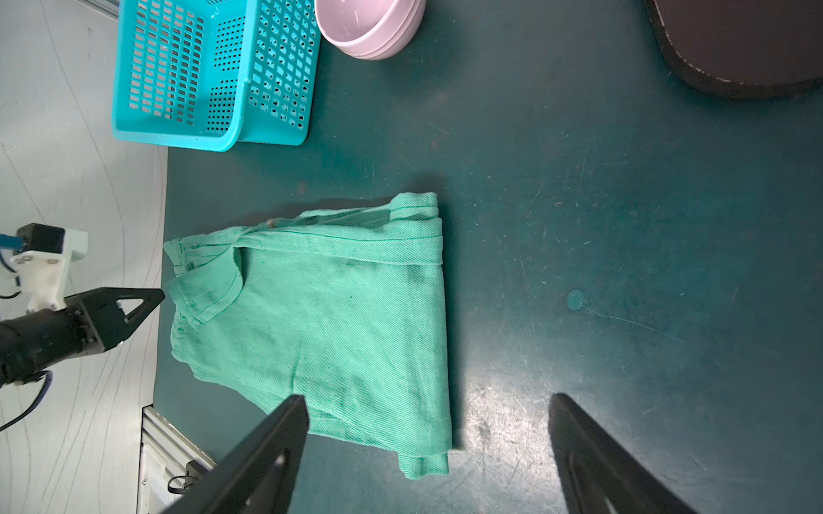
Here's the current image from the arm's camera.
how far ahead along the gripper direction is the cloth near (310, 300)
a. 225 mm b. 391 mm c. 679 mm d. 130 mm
a.
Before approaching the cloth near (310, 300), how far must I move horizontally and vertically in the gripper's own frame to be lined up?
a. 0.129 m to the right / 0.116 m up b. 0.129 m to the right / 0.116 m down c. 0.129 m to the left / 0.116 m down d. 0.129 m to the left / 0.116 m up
c.
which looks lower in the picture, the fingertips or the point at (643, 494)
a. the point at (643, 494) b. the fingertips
a.
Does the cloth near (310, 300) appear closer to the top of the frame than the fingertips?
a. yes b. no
a.
